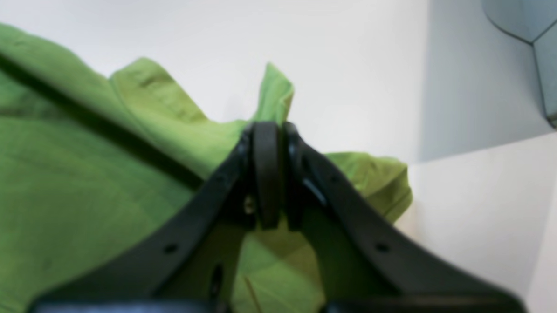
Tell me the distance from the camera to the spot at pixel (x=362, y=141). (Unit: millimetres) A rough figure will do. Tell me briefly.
197 mm from the camera.

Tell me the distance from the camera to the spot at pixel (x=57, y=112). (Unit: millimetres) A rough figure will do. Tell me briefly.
161 mm from the camera.

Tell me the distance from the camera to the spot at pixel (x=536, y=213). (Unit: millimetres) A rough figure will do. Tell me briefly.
200 mm from the camera.

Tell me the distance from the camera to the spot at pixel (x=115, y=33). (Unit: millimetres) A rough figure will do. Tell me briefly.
195 mm from the camera.

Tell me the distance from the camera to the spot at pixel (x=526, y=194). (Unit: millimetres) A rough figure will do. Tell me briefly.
205 mm from the camera.

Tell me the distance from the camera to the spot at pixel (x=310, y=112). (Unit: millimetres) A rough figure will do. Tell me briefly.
199 mm from the camera.

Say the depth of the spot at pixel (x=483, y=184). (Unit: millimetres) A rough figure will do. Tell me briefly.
201 mm.

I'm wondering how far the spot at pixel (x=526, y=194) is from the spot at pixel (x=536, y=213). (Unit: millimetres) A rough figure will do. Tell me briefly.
Just about 16 mm.

